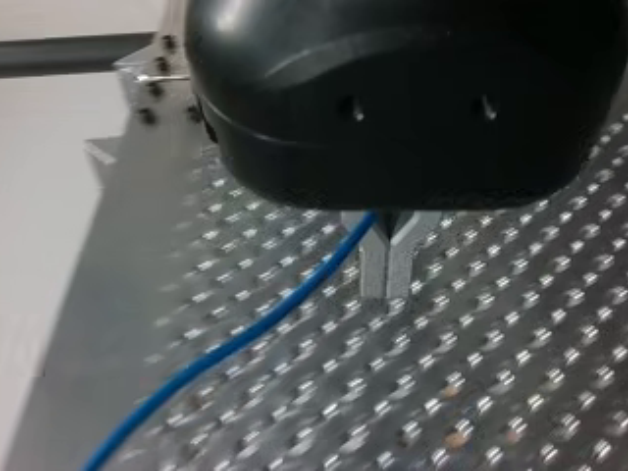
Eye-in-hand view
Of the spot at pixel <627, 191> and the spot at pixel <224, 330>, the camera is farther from the spot at pixel <627, 191>.
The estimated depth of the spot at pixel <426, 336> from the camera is 25.4cm.
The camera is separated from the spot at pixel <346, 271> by 28.2cm.
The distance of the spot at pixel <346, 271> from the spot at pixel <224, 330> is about 6.3cm.
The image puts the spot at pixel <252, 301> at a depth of 27.4cm.
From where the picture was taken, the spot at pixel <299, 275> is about 28.2cm away.
